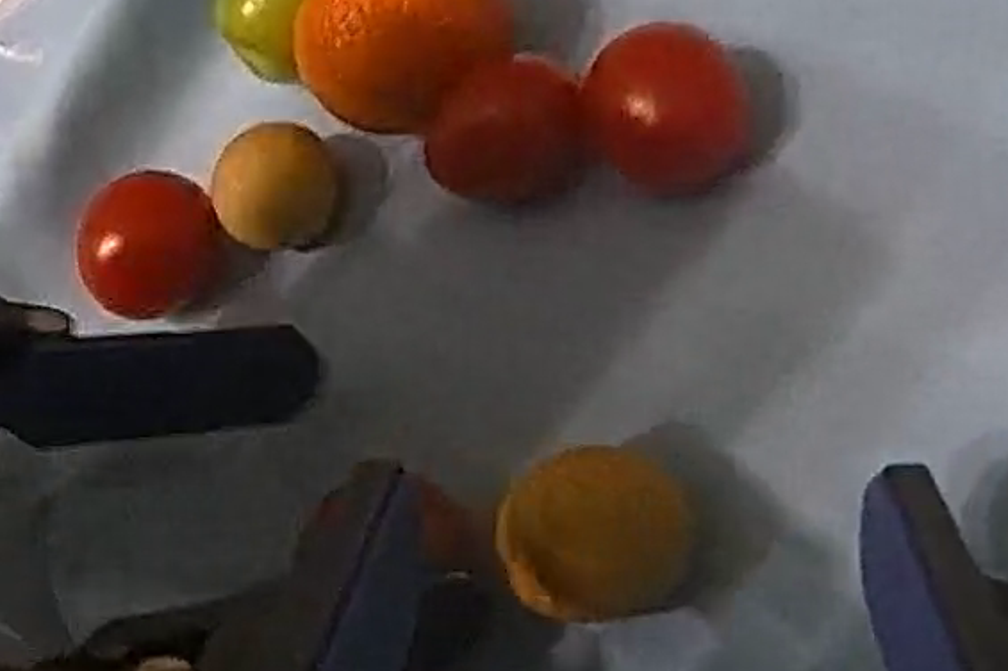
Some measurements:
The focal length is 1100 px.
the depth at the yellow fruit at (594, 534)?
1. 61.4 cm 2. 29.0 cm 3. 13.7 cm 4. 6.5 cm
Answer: 3.
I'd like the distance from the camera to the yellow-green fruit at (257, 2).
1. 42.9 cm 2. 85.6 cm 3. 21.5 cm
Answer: 3.
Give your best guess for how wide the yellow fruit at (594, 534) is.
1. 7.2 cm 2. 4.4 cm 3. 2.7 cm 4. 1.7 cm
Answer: 3.
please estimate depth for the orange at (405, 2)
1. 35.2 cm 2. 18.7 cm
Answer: 2.
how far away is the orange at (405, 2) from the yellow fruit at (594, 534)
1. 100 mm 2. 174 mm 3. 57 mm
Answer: 1.
